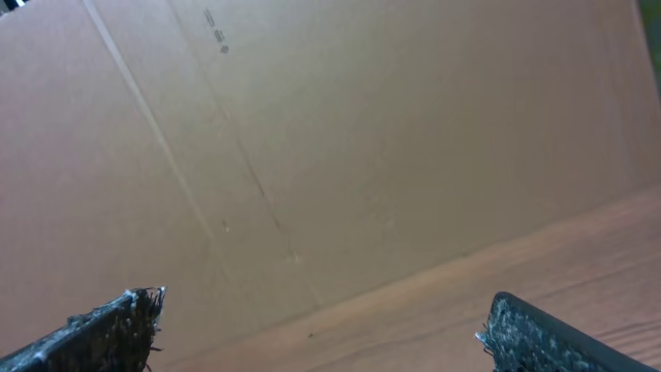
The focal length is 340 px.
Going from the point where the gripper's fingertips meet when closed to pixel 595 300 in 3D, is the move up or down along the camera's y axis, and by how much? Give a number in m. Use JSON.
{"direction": "down", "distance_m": 0.104}

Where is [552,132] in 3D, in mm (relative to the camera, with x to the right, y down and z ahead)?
(382, -88, 566)

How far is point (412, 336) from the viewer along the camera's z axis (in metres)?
0.478

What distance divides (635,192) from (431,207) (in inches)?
13.27

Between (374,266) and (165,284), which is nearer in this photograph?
(374,266)

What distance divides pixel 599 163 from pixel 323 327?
1.826 ft

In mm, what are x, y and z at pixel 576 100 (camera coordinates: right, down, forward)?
(415, -139, 552)

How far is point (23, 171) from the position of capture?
67.2 cm

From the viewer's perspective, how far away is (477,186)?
0.594m

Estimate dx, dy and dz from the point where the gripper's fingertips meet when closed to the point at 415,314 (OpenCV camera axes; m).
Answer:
(0.138, 0.169, 0.427)

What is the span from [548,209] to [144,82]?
2.520 ft

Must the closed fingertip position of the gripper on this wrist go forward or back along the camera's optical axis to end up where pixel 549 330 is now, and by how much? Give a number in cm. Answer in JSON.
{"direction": "back", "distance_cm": 2.4}

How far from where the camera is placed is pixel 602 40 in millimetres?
532

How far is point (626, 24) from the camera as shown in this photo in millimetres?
524

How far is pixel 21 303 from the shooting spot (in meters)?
0.735

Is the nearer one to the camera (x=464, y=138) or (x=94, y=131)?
(x=464, y=138)

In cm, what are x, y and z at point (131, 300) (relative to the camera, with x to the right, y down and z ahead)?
(-5.0, 2.9, 8.4)

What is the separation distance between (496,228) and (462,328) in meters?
0.228

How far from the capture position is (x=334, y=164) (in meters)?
0.611

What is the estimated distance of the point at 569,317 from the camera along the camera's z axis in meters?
0.389

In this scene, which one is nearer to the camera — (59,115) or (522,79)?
(522,79)

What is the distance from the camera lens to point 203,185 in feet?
2.107

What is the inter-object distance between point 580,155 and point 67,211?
979 mm

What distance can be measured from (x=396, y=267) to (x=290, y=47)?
44.3 centimetres

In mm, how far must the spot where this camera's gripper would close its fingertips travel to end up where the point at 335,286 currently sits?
585
